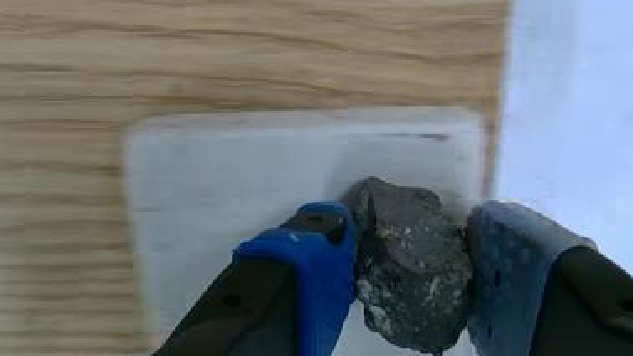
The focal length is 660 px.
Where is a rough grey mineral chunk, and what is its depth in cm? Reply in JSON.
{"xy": [412, 262], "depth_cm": 13.0}
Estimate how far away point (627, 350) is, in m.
0.093
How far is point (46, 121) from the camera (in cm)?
11.8
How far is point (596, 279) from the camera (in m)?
0.108
